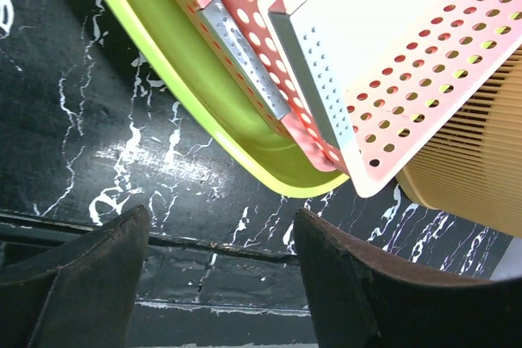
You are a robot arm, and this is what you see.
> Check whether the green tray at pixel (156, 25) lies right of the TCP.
No
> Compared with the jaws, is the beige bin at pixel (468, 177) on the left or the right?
Right
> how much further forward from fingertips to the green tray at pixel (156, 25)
14.1 cm
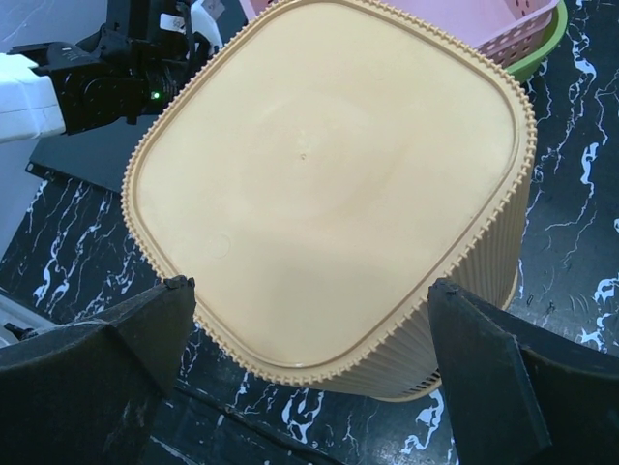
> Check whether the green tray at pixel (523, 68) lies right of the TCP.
Yes
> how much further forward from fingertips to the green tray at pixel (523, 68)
33.6 cm
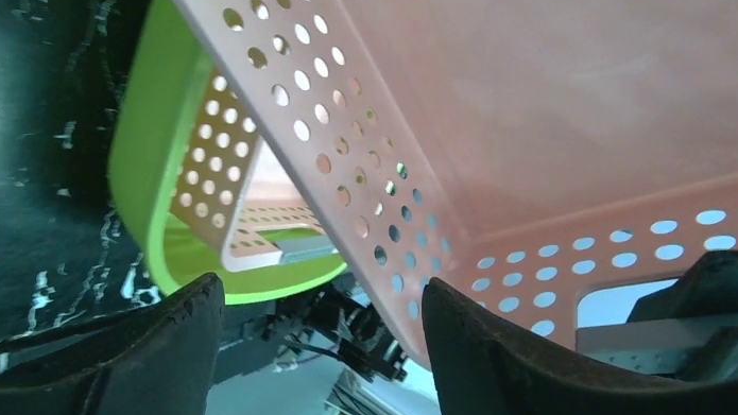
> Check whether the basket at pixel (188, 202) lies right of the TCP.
No
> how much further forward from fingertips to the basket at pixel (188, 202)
11.4 cm
